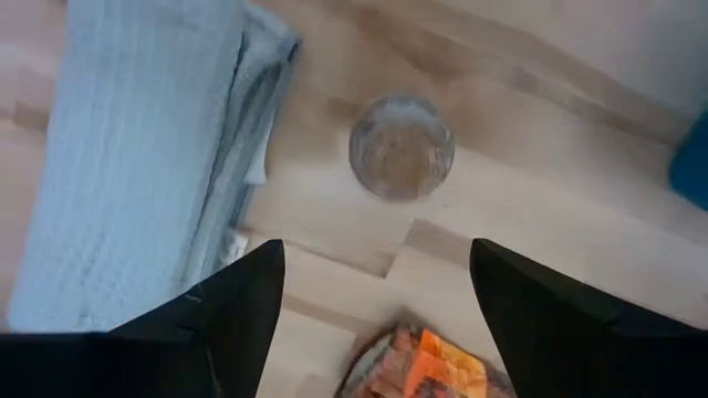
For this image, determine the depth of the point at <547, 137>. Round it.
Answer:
18 cm
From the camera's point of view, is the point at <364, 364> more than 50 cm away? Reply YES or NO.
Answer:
NO
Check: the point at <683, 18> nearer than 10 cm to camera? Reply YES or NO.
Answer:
NO
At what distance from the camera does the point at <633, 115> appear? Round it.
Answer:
18 cm
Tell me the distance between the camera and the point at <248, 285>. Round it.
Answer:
8 cm
